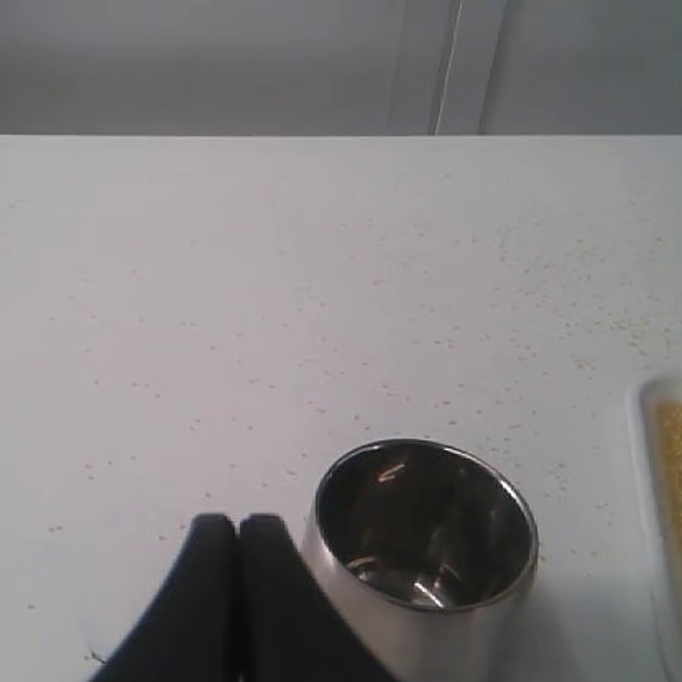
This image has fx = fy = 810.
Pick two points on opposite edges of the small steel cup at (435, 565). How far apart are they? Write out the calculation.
Physical size ≈ 6.7 cm
Edges: (324, 476), (504, 621)
Apparent size = sqrt((504 - 324)^2 + (621 - 476)^2) = 231 px
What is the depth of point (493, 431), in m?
0.38
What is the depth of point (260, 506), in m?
0.34
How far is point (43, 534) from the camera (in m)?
0.33
